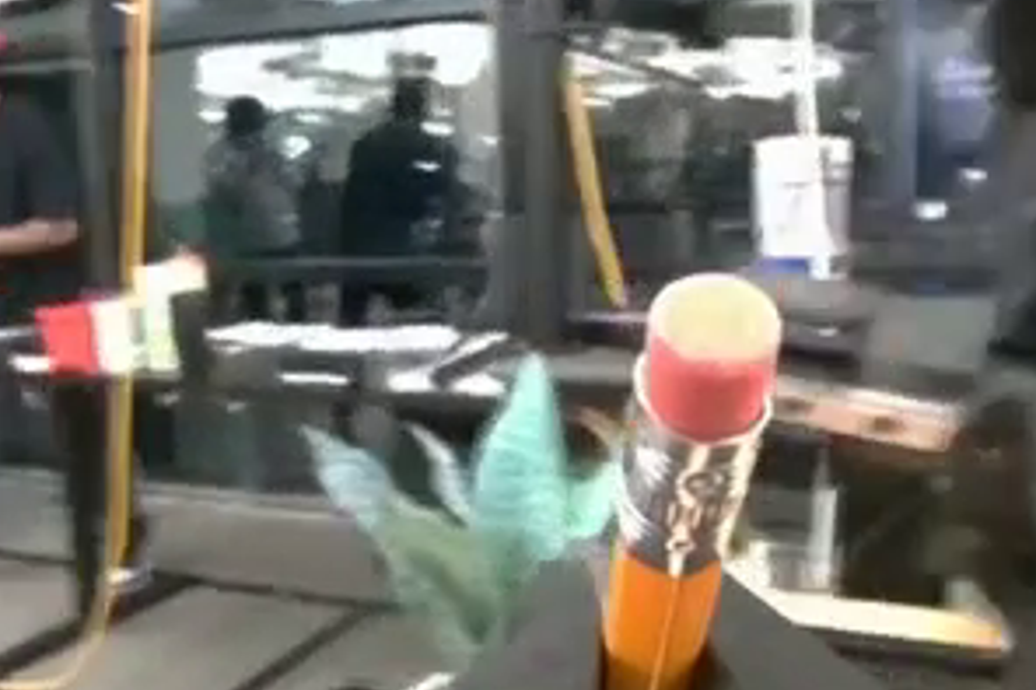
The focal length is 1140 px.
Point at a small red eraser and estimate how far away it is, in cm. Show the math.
Location: (712, 323)
Opposite edges: (698, 439), (722, 276)
Apparent size = √((722 − 698)² + (439 − 276)²) = 165 px
Physical size ≈ 1.0 cm
Depth = focal length × physical size ÷ apparent size = 1140 × 1.0 ÷ 165 = 6.9 cm
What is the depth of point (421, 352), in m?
2.324
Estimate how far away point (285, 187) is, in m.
3.703
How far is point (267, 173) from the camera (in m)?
3.713
